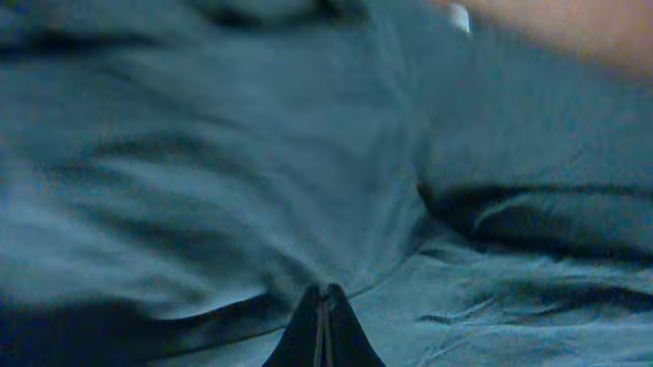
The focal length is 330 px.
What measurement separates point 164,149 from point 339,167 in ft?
0.27

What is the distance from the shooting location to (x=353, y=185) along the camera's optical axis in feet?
0.56

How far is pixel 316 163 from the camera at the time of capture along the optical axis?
0.535ft

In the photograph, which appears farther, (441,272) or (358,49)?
(441,272)

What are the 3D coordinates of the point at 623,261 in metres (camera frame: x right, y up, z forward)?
(0.189, -0.049, 0.210)

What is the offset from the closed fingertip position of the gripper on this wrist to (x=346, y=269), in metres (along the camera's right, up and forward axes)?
(0.011, -0.013, 0.087)

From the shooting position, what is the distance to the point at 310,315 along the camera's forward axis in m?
0.07

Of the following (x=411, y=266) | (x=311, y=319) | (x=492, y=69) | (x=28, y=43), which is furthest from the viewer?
(x=411, y=266)

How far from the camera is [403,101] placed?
15.9cm

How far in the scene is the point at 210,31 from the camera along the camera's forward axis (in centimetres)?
13.6

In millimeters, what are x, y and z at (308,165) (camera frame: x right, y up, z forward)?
(-10, 9, 163)

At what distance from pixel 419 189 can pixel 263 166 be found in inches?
3.29

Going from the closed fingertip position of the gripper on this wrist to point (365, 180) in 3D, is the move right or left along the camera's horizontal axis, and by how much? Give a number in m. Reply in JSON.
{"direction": "right", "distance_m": 0.020}

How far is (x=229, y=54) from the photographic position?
0.14 meters

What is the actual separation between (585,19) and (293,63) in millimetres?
146

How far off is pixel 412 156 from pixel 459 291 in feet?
0.29

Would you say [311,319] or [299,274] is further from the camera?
[299,274]

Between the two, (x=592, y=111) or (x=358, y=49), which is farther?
(x=592, y=111)

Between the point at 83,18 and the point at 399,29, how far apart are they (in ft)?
0.42

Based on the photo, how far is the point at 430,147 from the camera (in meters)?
0.17

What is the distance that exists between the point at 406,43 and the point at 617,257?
0.19m

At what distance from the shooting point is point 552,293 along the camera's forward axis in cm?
20.4

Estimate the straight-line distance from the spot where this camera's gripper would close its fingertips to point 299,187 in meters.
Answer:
0.08

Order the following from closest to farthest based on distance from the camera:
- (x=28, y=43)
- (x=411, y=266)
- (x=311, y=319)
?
(x=311, y=319) < (x=28, y=43) < (x=411, y=266)

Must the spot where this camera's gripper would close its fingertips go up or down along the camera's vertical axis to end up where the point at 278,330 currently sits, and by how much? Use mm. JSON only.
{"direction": "down", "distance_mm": 50}

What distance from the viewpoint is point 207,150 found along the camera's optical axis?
0.502ft

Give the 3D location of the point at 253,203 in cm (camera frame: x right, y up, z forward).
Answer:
(-3.7, -0.9, 16.4)
